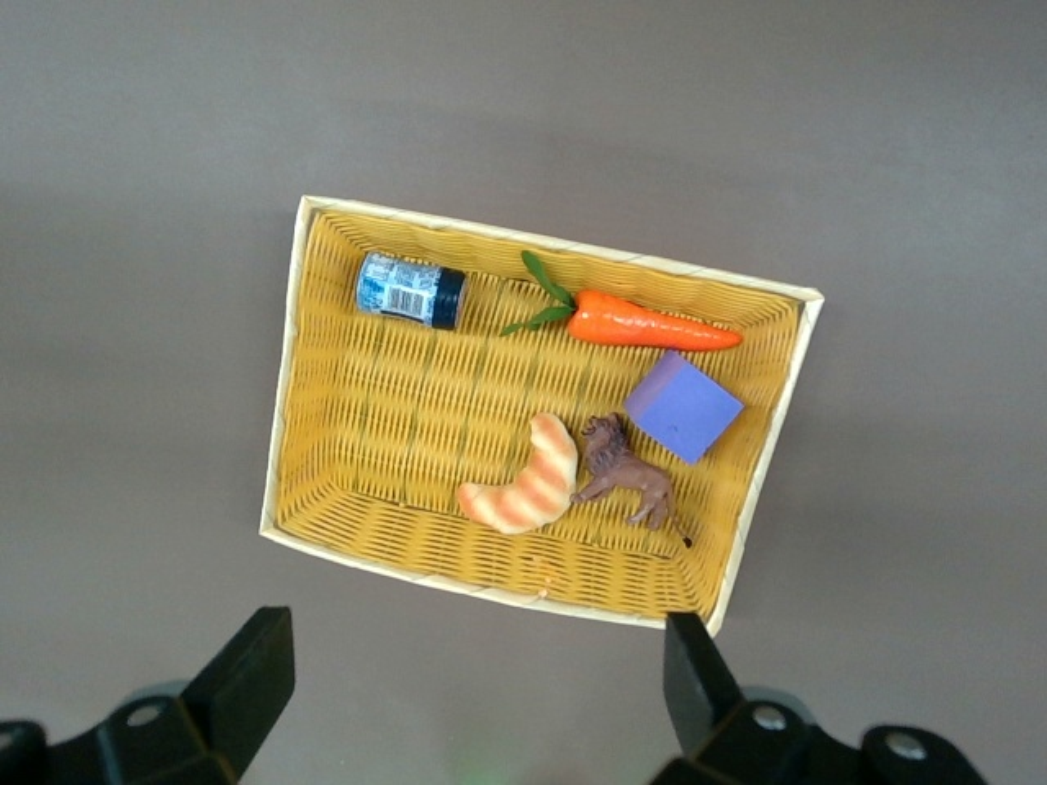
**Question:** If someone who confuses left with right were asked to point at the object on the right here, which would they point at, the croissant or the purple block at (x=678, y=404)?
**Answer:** The croissant

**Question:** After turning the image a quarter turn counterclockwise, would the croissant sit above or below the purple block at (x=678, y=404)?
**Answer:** Below

